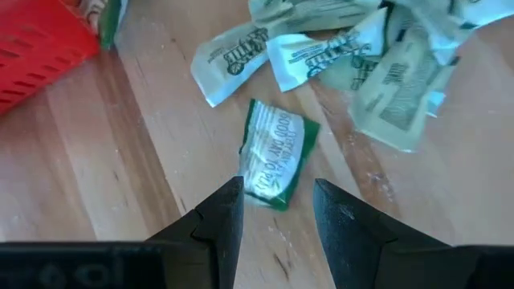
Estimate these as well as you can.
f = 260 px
State the lateral offset of the red basket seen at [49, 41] with respect to the gripper tips. Round it. Reply in plain English.
The arm's lateral step to align the jaws with the red basket is 4 inches to the left.
how far do I still have to push forward to be even with the red basket
Round it. Reply in plain English.
The along-axis distance from the fingertips to the red basket works out to 1 inch.
Would the small wrapper seen at [281, 132] remain out ahead of the end effector after it moves 0.77 inches forward? (Y/N)
Y
